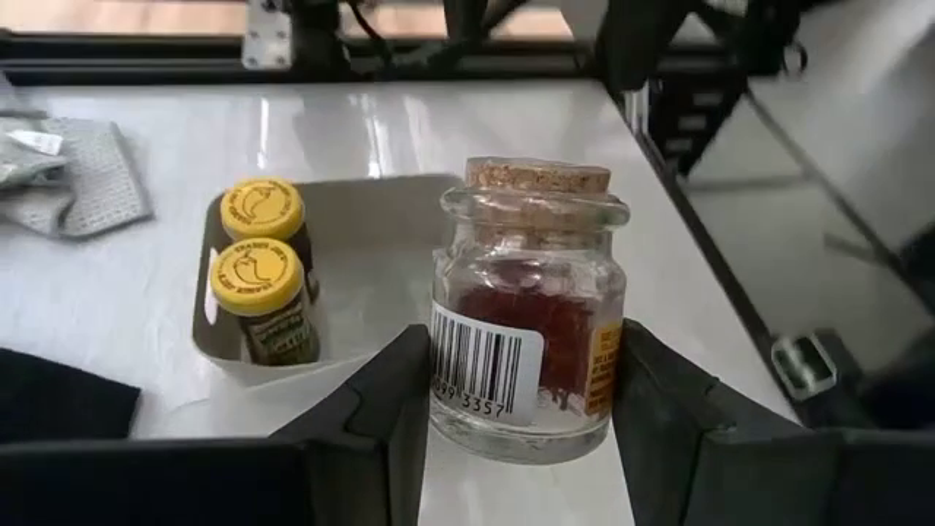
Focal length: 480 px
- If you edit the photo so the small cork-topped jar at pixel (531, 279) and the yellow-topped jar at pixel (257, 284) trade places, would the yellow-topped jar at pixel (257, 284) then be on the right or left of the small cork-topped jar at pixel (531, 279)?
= right
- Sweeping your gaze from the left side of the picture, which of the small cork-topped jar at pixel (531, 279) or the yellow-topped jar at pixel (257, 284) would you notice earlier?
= the yellow-topped jar
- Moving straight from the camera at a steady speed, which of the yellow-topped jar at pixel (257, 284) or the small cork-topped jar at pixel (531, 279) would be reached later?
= the yellow-topped jar
